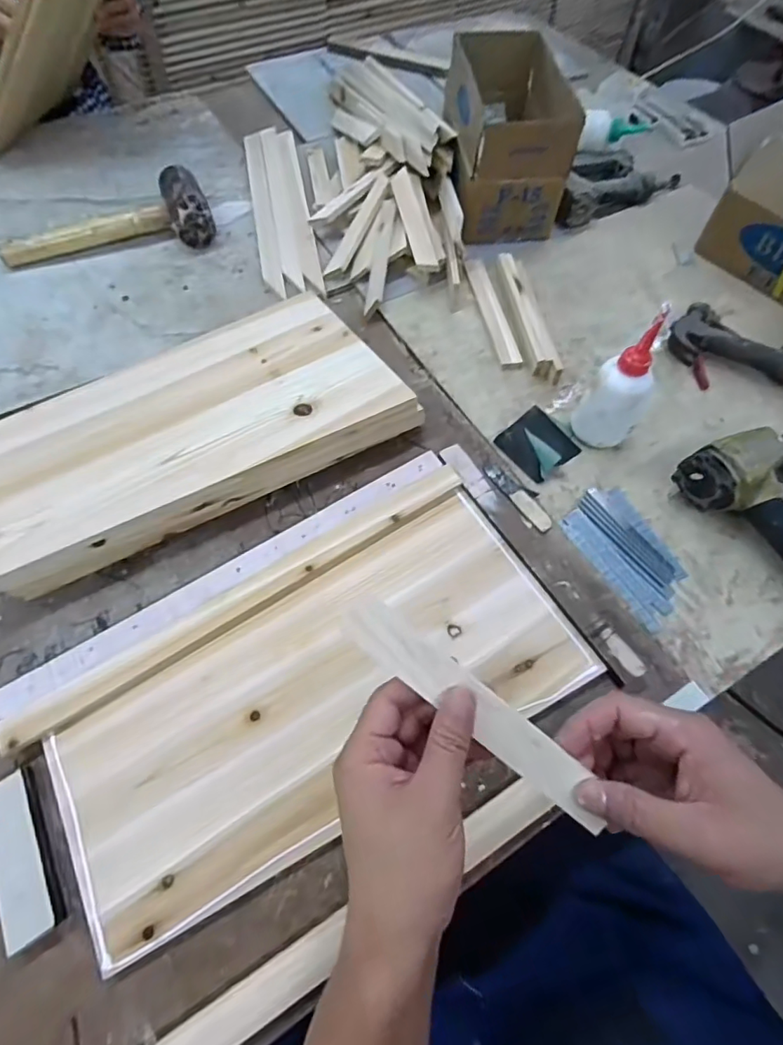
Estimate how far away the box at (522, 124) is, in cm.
73.9
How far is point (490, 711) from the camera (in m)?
0.296
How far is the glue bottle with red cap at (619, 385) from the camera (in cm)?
51.6
